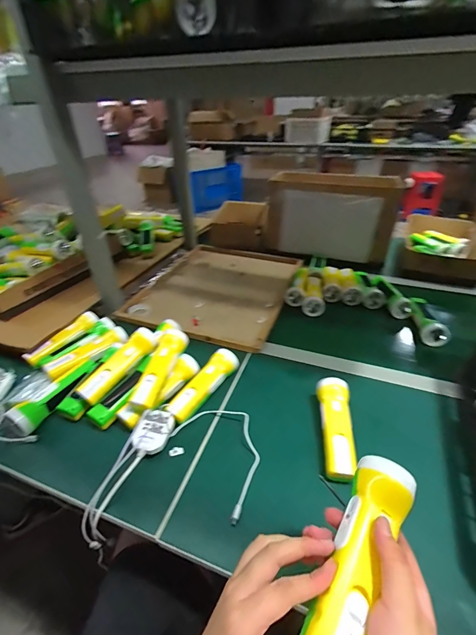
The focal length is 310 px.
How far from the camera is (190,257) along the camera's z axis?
1.116 m

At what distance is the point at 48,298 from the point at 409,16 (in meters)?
0.914

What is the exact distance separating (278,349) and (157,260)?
56.6 cm

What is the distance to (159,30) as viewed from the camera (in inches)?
18.05

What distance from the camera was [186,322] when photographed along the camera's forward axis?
0.800 metres

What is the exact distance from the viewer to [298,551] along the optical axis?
0.263 m

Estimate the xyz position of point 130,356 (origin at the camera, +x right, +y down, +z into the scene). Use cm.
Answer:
(-20.8, 7.6, 60.9)

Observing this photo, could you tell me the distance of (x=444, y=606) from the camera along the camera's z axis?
1.192 feet

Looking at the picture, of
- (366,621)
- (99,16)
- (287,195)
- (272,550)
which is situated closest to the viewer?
(366,621)

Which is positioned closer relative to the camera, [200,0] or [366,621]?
[366,621]

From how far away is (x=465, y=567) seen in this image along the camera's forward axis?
38.9 centimetres

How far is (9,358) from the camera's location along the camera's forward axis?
0.701 m

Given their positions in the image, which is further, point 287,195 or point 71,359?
point 287,195

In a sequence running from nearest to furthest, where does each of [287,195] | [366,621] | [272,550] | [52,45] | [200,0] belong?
1. [366,621]
2. [272,550]
3. [200,0]
4. [52,45]
5. [287,195]

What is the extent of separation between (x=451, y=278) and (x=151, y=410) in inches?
37.37

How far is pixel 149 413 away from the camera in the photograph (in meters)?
0.519

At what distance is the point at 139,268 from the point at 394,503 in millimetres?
921

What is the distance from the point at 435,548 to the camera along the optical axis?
0.409 meters

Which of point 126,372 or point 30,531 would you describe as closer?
point 126,372

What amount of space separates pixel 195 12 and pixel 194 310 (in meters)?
0.580

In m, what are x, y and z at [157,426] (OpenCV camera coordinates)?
(-0.133, 0.179, 0.516)

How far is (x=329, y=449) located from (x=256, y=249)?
82.8 cm

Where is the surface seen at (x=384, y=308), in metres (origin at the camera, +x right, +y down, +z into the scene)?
(0.403, -0.025, 0.863)
